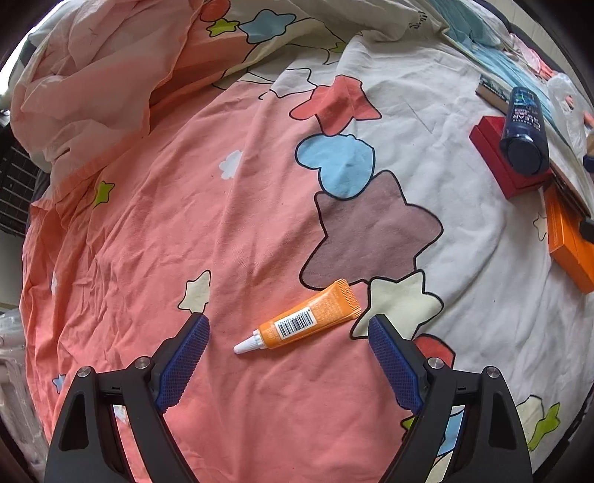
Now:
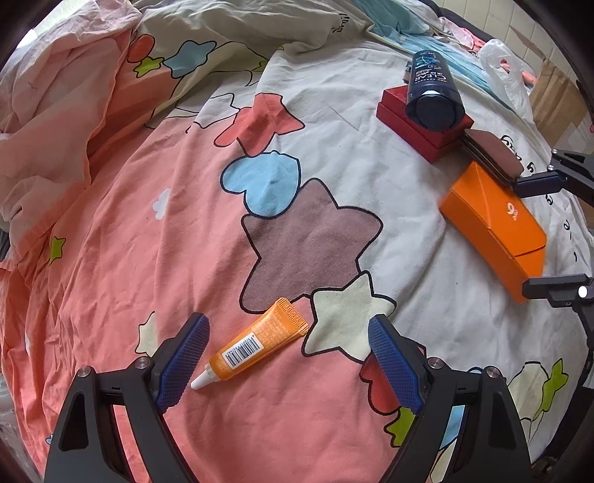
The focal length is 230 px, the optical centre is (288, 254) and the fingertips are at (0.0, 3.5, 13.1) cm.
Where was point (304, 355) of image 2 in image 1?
[350, 337]
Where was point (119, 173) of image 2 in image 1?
[184, 127]
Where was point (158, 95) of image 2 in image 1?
[230, 57]
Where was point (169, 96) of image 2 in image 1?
[242, 59]
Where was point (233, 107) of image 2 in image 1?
[310, 83]
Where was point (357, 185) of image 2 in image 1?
[426, 187]
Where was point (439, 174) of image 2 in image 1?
[498, 195]
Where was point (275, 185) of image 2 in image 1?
[350, 169]
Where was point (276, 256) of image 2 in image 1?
[342, 237]
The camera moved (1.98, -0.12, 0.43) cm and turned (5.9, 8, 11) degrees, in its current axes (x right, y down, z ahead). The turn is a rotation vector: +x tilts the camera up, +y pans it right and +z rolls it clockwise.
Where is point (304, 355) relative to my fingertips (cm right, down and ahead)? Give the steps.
In image 1: (350, 337)
Lens distortion: too large to triangulate
Depth by eye ≈ 11.5 cm
Right of the camera ≈ 0.9 cm
Down from the camera ≈ 5.4 cm
Offset = (right, down, depth) − fingertips = (0.9, 5.4, 11.5) − (0.0, 3.5, 13.1) = (0.9, 1.9, -1.6) cm
If I closed now, would that point be between the fingertips? maybe
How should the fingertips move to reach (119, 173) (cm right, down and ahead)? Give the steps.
In image 1: (184, 127)
Lens distortion: too large to triangulate
Depth by eye ≈ 16.5 cm
Right of the camera ≈ -16.1 cm
Down from the camera ≈ -7.7 cm
Offset = (right, down, depth) − fingertips = (-16.1, -7.7, 16.5) − (0.0, 3.5, 13.1) = (-16.1, -11.2, 3.4) cm
If I closed now, would that point be between the fingertips? no
